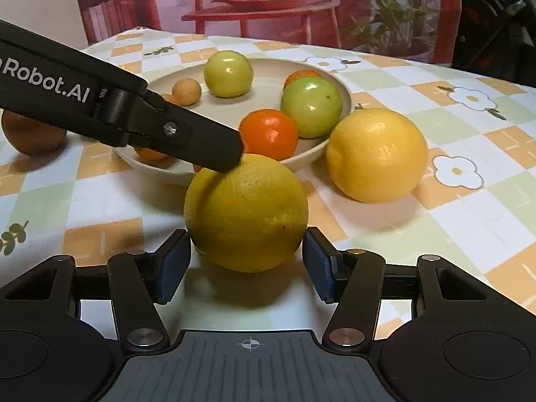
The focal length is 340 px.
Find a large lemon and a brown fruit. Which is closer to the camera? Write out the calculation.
Large lemon: pixel (245, 217), depth ≈ 12.0 cm
Brown fruit: pixel (31, 136), depth ≈ 26.1 cm
Comparison: 12.0 < 26.1
Closer to the camera: large lemon
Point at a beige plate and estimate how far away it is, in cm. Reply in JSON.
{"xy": [271, 72], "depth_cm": 34.1}
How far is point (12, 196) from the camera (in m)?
0.24
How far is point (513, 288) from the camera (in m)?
0.13
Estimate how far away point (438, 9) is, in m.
0.99
